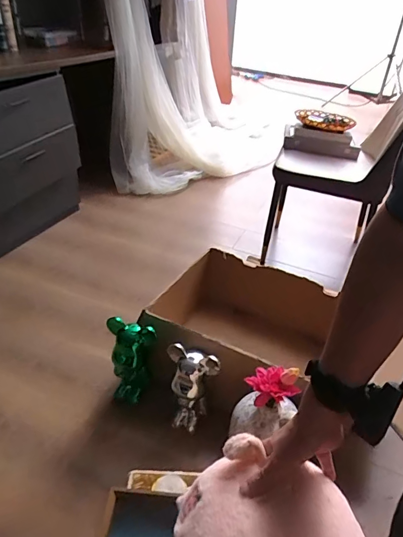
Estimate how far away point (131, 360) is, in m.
1.036
